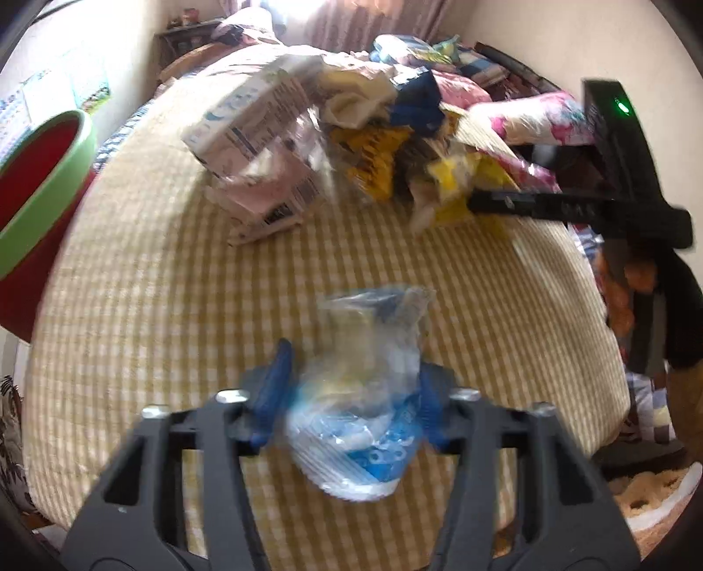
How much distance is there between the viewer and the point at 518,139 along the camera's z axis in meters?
0.81

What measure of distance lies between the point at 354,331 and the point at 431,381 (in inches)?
1.42

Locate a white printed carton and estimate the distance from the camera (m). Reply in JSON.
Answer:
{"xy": [250, 119], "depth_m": 0.119}

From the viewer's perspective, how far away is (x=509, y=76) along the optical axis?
1154mm

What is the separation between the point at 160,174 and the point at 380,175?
0.17 metres

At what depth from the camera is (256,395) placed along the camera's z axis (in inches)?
3.00

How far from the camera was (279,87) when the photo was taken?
0.12 metres

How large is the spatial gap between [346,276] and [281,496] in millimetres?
118

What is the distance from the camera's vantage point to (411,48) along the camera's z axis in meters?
1.19

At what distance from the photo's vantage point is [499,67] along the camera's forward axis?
118.1cm

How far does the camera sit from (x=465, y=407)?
70 mm

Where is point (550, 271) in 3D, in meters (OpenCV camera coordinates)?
(0.185, -0.004, 0.199)

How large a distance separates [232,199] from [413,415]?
13.1cm

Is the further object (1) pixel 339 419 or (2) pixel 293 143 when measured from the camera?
(2) pixel 293 143

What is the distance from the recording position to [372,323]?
10.6 centimetres

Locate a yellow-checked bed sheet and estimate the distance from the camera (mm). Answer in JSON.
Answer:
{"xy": [153, 329], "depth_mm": 108}

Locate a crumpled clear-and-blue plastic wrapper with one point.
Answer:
[364,409]

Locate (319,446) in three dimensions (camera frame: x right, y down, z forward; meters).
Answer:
(-0.010, 0.056, 0.077)

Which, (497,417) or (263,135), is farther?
(263,135)

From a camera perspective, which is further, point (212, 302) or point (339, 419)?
point (212, 302)
